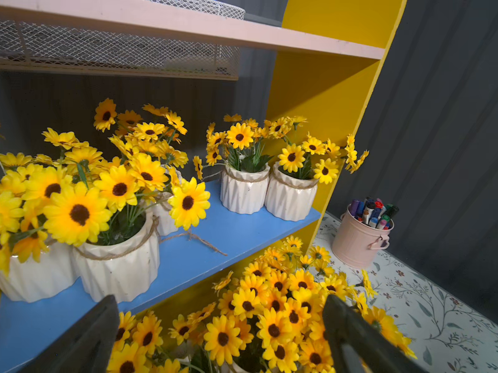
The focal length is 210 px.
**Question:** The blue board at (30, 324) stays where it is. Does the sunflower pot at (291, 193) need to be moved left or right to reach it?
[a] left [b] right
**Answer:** [a]

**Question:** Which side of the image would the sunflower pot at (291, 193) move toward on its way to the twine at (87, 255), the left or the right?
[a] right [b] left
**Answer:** [b]

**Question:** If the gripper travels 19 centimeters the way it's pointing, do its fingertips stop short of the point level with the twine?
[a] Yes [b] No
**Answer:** [b]

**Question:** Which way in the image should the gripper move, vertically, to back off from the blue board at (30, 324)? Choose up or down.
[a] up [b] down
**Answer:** [a]

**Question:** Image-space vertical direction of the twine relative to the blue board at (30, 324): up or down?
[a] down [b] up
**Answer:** [b]

